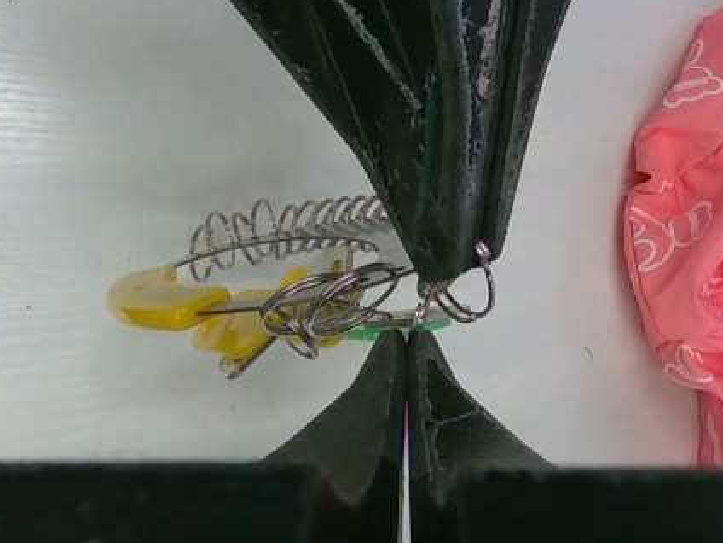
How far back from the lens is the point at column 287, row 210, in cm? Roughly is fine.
roughly 29 centimeters
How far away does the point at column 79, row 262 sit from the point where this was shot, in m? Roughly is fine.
roughly 0.25 meters
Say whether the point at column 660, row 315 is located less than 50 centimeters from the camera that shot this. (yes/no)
yes
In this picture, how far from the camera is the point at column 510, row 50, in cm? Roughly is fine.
roughly 10 centimeters
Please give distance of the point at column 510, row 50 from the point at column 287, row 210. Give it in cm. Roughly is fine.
roughly 19 centimeters
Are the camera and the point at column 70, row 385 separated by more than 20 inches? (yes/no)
no
